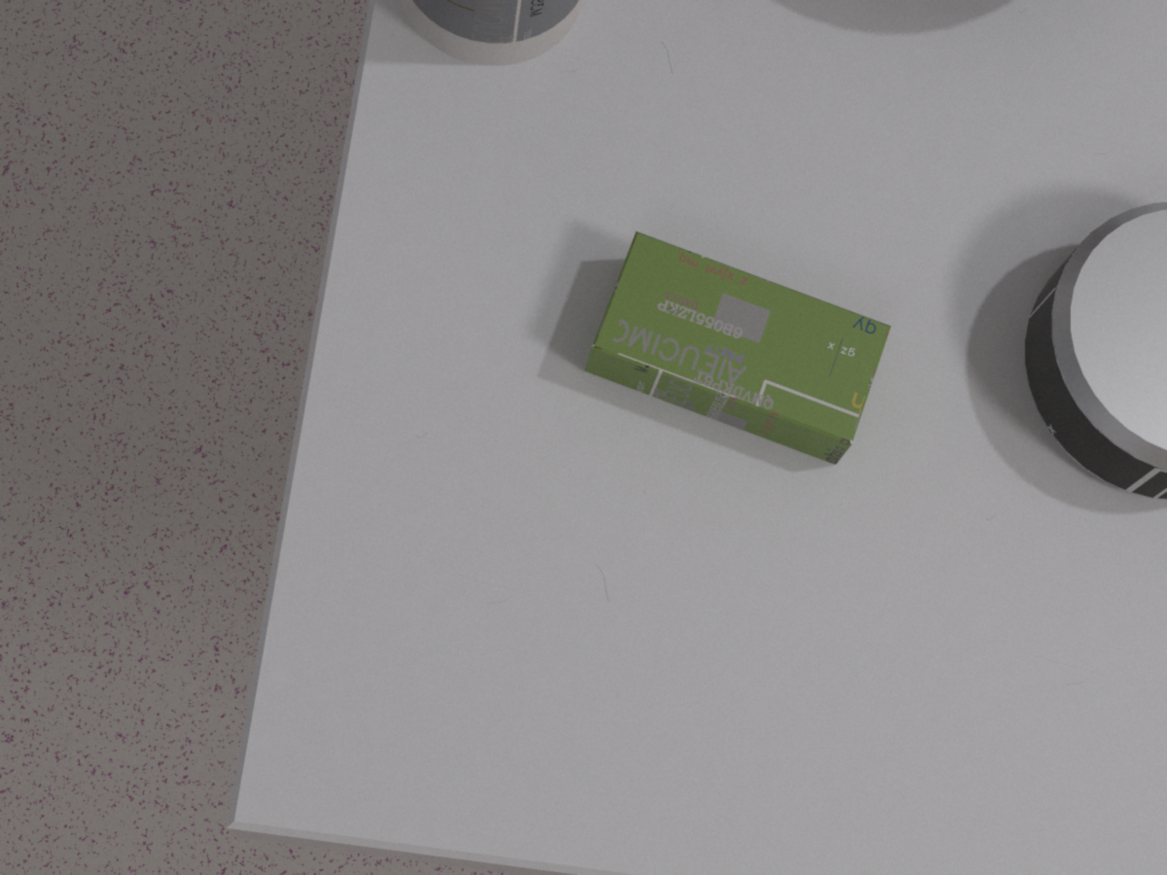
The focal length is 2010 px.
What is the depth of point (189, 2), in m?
1.63
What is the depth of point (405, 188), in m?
0.61
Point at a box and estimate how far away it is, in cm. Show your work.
Location: (738, 348)
Opposite edges: (608, 300), (866, 396)
Apparent size = √((866 − 608)² + (396 − 300)²) = 275 px
Physical size ≈ 7.9 cm
Distance from the camera = focal length × physical size ÷ apparent size = 2010 × 7.9 ÷ 275 = 57.7 cm
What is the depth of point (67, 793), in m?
1.44
